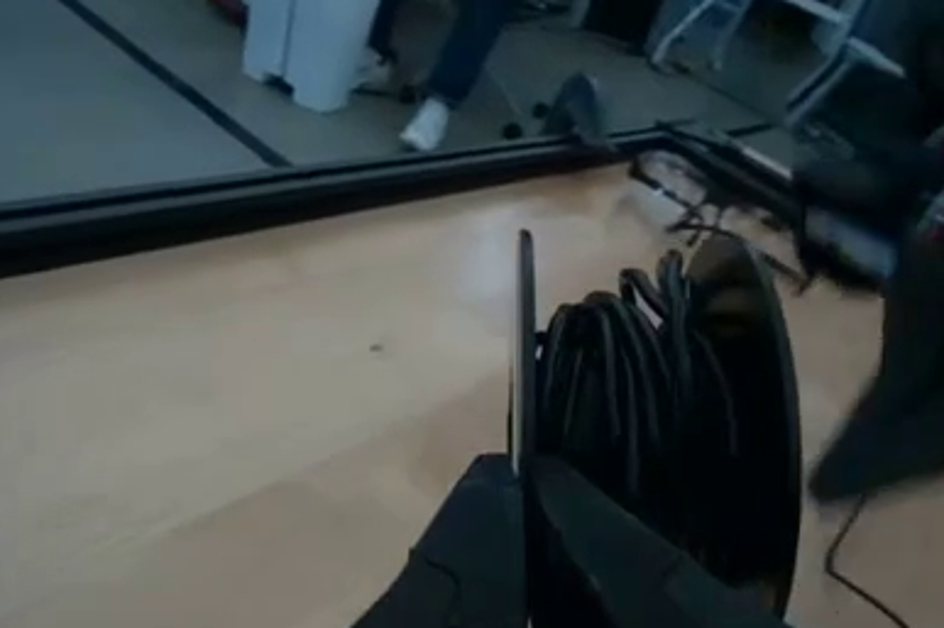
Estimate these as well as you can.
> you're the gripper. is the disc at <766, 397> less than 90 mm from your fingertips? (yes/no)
yes
